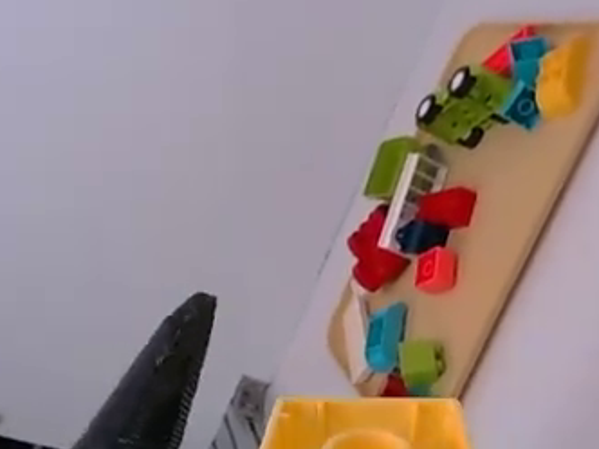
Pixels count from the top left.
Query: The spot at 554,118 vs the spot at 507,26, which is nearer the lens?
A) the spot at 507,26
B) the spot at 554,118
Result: B)
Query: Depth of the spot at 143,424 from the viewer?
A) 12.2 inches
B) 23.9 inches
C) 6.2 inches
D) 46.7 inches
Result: C)
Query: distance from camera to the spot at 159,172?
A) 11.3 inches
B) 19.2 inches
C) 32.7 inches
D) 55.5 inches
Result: C)
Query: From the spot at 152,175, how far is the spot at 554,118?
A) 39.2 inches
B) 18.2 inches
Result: B)
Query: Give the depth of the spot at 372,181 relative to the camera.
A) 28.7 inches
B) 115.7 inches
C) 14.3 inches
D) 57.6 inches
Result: A)
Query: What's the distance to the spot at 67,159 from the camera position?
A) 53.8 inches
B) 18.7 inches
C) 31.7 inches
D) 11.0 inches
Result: C)
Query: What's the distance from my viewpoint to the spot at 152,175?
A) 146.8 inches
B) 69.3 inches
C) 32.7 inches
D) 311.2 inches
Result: C)
